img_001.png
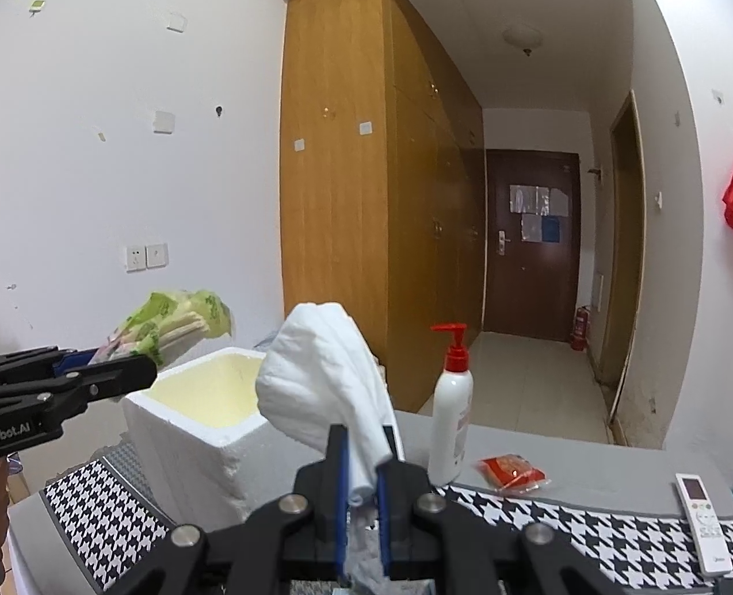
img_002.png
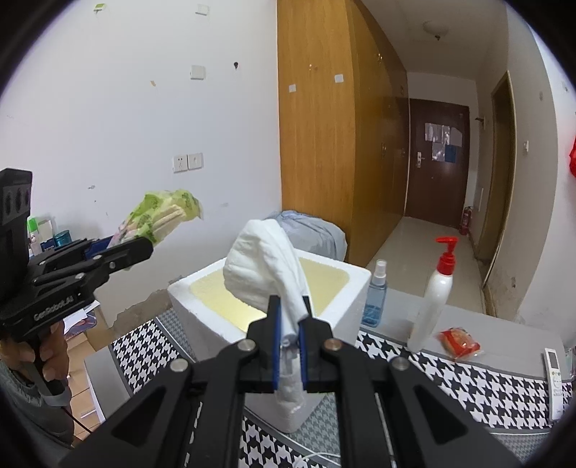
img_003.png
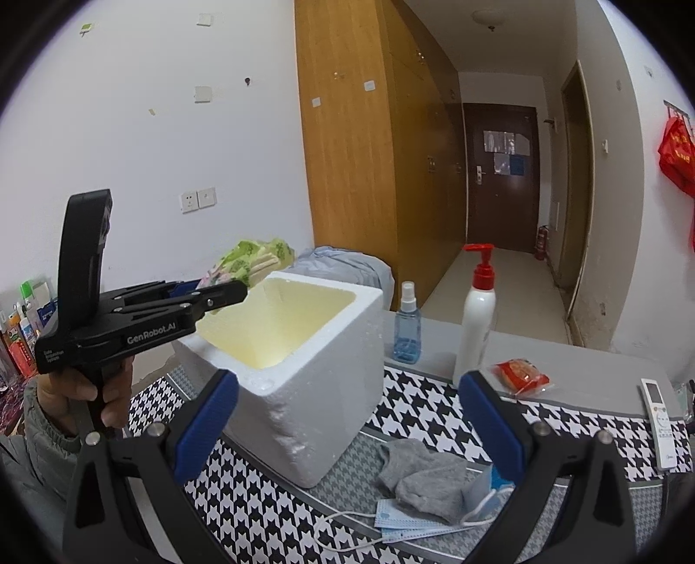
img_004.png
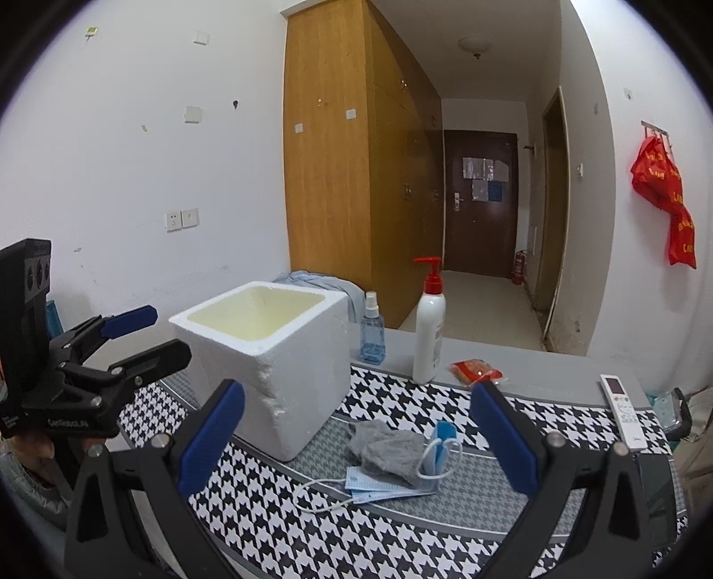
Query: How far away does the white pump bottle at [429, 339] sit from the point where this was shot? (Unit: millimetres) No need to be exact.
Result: 389 mm.
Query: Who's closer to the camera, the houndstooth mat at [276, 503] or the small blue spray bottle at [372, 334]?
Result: The houndstooth mat.
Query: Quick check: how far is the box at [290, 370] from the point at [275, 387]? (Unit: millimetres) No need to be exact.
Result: 25 mm.
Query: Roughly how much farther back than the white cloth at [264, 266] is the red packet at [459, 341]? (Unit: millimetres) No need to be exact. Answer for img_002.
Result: 132 mm.
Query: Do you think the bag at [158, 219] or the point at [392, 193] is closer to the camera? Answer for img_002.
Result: The bag at [158, 219].
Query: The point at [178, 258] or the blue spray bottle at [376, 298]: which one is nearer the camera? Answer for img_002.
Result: The blue spray bottle at [376, 298].
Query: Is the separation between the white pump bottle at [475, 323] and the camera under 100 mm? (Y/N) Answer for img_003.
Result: N.
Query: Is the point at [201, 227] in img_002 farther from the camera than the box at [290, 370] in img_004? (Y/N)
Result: Y.
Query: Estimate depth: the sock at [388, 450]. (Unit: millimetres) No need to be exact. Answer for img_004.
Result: 270 mm.
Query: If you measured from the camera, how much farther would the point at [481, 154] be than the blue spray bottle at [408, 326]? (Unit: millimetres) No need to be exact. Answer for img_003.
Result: 2498 mm.
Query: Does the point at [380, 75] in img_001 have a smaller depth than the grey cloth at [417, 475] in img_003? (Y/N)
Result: N.
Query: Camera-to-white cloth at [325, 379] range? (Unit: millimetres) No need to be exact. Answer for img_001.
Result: 129 mm.
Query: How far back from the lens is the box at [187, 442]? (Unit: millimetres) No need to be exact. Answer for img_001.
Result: 227 mm.
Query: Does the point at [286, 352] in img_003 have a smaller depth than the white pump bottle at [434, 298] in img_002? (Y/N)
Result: N.
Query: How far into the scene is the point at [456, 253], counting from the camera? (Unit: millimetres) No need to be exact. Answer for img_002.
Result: 2129 mm.
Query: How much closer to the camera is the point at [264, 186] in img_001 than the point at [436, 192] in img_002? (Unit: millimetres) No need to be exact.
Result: 1320 mm.
